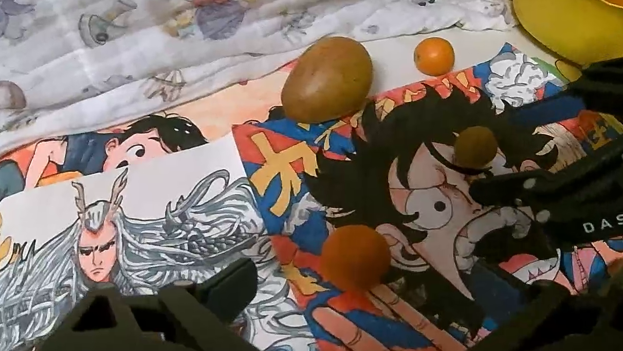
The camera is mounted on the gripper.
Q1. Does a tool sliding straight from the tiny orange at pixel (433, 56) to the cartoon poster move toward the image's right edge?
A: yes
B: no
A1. B: no

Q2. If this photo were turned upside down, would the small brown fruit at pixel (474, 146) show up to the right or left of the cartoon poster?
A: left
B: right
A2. A: left

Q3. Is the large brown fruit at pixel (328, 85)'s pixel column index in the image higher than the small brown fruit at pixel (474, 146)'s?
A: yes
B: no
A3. B: no

